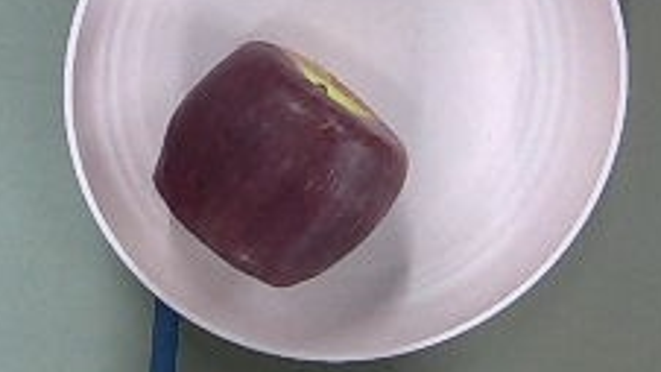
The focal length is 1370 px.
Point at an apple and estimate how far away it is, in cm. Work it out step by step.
Location: (285, 171)
Opposite edges: (195, 85), (356, 247)
Span in the image = √((356 − 195)² + (247 − 85)²) = 228 px
Real span ≈ 7.4 cm
Distance from the camera = focal length × real span ÷ span in the image = 1370 × 7.4 ÷ 228 = 44.5 cm
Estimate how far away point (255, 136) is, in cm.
42.5
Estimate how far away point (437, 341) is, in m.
0.491
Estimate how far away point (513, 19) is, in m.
0.494
